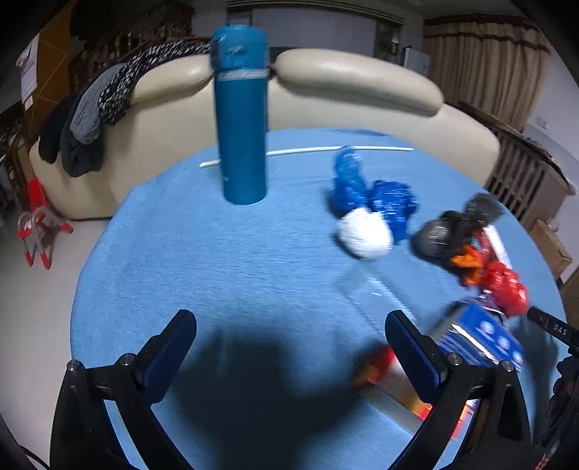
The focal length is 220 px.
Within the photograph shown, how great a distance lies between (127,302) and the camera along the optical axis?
0.175 meters

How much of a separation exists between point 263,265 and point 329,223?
0.105m

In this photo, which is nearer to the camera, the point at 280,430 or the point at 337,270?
the point at 280,430

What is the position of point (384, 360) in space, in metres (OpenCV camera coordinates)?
(0.060, 0.071, 0.117)

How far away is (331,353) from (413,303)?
10.2cm

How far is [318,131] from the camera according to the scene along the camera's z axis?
55.1 cm

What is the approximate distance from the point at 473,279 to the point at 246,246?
0.887 ft

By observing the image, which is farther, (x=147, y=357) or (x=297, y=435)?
(x=297, y=435)

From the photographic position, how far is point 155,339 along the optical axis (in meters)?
0.074

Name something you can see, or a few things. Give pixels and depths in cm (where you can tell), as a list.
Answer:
- thin white stick (292, 150): 43.0 cm
- tall teal cylinder bottle (241, 120): 21.4 cm
- round table (223, 259): 22.4 cm
- cream leather sofa (360, 83): 46.1 cm
- glossy red crumpled bag (506, 289)
- white crumpled paper ball (364, 232): 20.9 cm

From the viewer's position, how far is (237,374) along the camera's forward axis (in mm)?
145

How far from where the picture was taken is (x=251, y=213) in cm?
28.0

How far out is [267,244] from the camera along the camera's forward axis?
0.797 feet

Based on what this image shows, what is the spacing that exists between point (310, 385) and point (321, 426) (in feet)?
0.113

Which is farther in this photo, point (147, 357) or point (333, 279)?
point (333, 279)

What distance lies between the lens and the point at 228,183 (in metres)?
0.274

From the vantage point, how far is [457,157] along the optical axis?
567 millimetres

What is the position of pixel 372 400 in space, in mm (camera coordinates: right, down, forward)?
(60, 109, 123)
